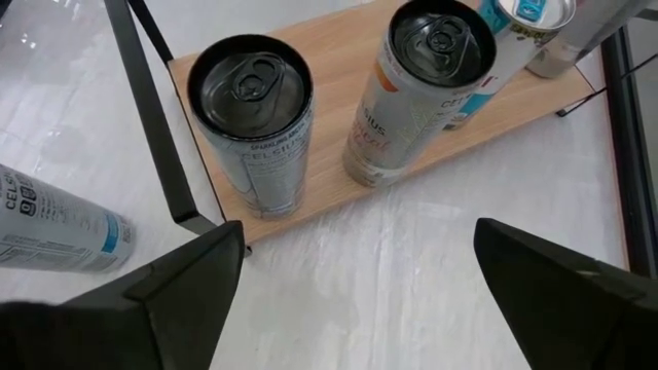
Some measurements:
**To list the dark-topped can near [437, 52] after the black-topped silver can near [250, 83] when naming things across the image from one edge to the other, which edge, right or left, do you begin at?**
left

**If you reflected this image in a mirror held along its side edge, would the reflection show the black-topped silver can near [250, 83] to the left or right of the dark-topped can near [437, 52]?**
right

